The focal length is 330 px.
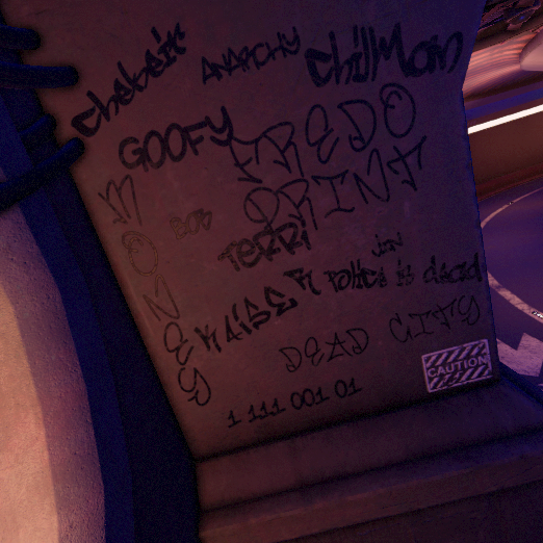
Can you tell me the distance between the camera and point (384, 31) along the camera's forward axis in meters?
3.71

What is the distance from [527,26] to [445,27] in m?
13.7

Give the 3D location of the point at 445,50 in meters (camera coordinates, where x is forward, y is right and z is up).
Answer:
(3.76, 1.89, 2.39)

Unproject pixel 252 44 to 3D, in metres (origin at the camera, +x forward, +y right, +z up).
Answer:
(3.70, -0.21, 2.45)

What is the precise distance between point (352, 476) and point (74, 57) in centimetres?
609

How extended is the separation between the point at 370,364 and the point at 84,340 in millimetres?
3515

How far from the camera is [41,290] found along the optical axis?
267 centimetres

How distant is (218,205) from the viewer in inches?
160

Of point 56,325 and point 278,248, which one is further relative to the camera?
point 278,248

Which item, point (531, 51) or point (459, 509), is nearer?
point (459, 509)

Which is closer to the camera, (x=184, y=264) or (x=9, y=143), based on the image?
(x=9, y=143)

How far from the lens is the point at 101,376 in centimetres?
294

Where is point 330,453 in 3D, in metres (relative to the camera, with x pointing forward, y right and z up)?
(4.60, 0.82, -2.56)

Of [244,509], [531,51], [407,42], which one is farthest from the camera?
[531,51]

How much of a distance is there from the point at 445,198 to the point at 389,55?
5.63 feet

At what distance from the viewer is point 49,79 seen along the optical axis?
311 centimetres

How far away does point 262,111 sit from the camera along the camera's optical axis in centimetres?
385

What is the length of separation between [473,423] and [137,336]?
4.65m

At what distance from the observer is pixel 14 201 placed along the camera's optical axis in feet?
8.37

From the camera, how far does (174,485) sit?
4.07 metres

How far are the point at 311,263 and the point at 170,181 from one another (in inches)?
78.3

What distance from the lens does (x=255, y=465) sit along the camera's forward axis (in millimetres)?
4681

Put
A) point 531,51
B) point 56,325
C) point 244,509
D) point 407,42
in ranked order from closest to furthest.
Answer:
point 56,325 < point 407,42 < point 244,509 < point 531,51
